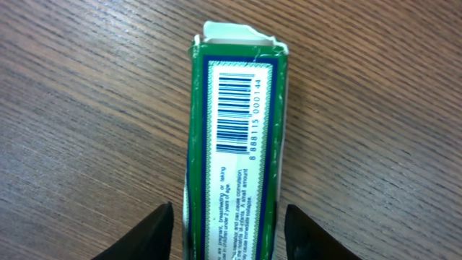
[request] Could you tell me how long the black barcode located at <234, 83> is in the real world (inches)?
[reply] 0.9 in
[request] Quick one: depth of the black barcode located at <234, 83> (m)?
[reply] 0.067 m
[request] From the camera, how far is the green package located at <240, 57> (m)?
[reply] 0.065 m
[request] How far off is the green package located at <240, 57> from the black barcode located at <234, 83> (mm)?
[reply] 7 mm
